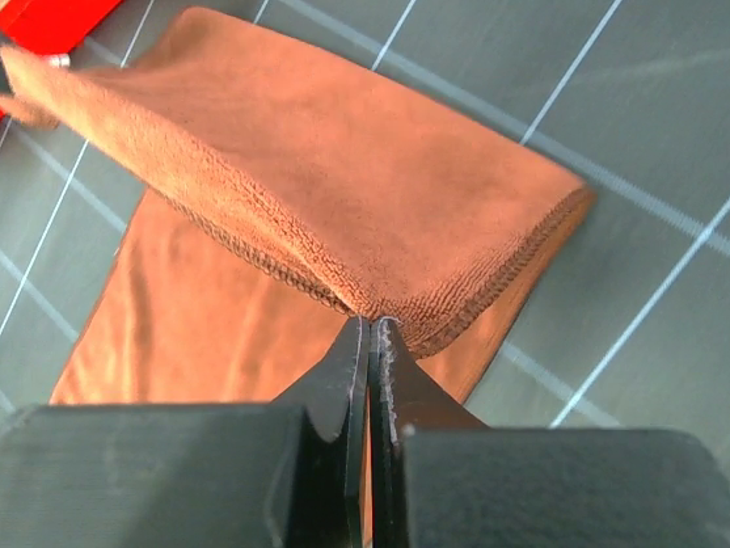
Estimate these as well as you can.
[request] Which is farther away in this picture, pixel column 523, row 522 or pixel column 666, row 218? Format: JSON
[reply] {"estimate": "pixel column 666, row 218"}
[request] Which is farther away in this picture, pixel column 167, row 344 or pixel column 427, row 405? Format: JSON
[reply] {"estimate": "pixel column 167, row 344"}
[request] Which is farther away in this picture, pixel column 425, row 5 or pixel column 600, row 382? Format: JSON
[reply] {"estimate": "pixel column 425, row 5"}
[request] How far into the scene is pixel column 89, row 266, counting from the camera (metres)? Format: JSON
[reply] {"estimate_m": 0.439}
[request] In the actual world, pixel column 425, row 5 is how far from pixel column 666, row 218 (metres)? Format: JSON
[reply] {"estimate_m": 0.189}
